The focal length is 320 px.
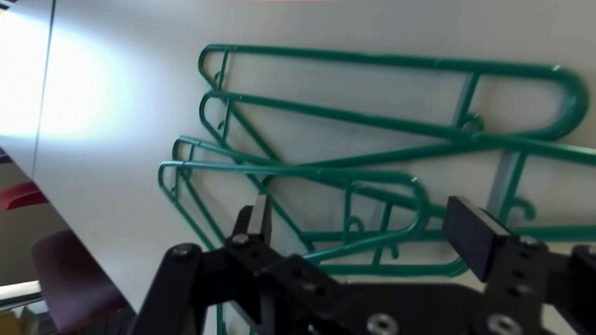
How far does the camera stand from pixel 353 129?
285mm

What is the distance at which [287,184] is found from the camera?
32.6cm

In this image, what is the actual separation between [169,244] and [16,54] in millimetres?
1693

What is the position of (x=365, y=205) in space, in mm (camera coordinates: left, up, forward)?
(-60, -32, 264)

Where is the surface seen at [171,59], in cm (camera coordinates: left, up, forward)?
(19.9, 17.7, 52.3)

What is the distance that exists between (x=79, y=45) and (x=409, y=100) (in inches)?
38.19

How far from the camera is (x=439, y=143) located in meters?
0.233

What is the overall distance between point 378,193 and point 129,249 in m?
0.488

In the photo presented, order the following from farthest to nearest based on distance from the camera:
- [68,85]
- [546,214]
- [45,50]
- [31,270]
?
[31,270] → [45,50] → [68,85] → [546,214]

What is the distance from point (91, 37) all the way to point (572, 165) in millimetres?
987

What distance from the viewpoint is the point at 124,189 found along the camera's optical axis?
1.959ft

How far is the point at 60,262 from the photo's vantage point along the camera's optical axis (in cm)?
89.1

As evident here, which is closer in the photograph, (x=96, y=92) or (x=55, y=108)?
(x=96, y=92)

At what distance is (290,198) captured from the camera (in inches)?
12.66

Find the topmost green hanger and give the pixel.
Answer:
(422, 199)

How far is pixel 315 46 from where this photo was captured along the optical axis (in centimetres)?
32.4

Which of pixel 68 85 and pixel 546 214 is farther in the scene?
pixel 68 85

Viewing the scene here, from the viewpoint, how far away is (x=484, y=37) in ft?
0.728
